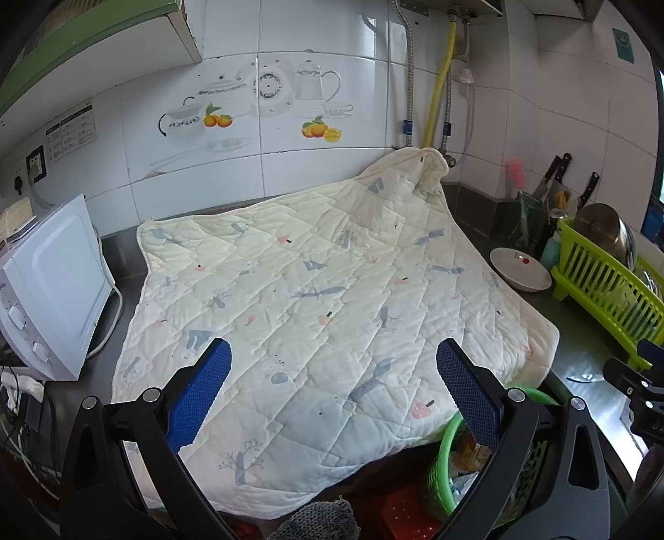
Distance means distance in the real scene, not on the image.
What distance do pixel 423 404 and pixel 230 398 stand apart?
0.252m

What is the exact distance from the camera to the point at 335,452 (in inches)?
9.37

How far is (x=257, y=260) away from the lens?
0.556m

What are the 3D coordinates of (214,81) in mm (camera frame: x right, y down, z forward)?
(-256, -398, 394)

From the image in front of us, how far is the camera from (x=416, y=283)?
1.622 ft

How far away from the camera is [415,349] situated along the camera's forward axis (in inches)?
14.21

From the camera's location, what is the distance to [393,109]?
0.575 m

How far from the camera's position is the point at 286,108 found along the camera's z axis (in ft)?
1.610

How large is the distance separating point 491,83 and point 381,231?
1.990 feet

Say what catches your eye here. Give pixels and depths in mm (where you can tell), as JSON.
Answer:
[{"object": "white appliance", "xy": [50, 291]}, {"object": "cream quilt", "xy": [332, 291], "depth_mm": 474}, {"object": "basket", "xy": [448, 436], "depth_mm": 271}]

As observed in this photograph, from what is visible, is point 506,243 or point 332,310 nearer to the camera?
point 332,310

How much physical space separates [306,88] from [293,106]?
5.5 centimetres

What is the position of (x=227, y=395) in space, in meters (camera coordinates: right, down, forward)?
(-0.142, 0.168, 0.289)

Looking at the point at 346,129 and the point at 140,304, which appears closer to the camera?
the point at 140,304

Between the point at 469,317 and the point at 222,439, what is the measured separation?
43.3 cm

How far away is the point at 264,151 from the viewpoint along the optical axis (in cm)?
52.9

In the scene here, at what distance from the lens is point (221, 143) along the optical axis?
0.480m

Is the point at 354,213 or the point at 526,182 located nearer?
the point at 354,213
